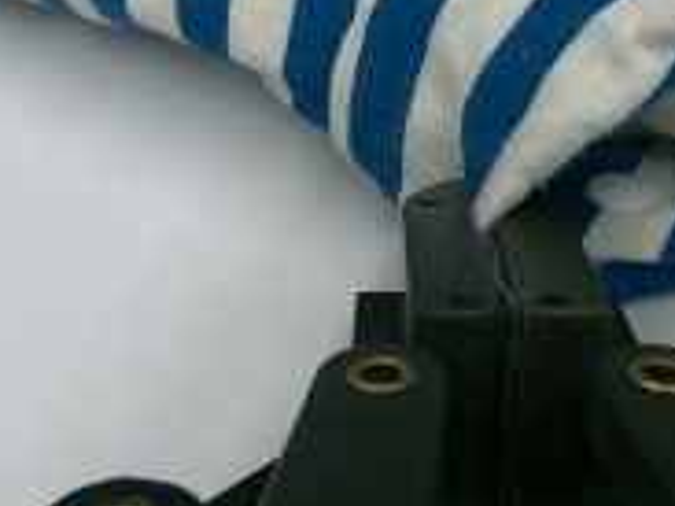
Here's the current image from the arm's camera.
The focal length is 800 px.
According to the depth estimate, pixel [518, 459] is 0.07 m from the camera.
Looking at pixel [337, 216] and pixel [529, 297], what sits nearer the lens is pixel [529, 297].
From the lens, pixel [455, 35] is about 0.09 m away.
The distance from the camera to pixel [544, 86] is 0.08 m.
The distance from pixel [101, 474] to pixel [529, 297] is 0.07 m.
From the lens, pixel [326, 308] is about 0.12 m away.
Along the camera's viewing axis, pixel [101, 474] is 0.11 m out.
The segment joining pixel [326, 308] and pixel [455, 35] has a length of 0.04 m.
